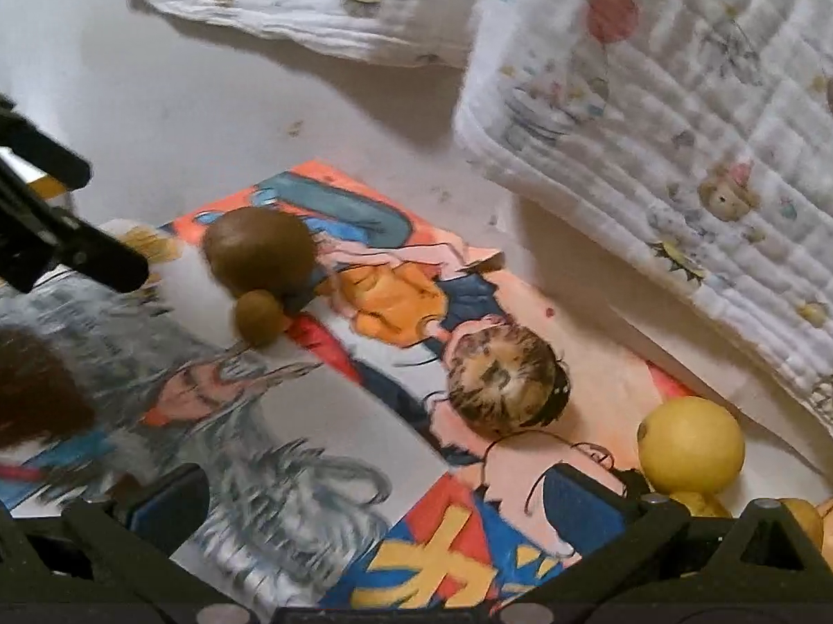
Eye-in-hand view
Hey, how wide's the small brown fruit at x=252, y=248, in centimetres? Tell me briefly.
Around 6.1 centimeters, I'd say.
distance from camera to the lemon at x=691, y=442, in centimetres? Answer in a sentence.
I'd say 21.5 centimeters.
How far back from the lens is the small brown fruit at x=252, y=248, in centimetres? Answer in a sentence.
The small brown fruit at x=252, y=248 sits about 25.9 centimeters away.
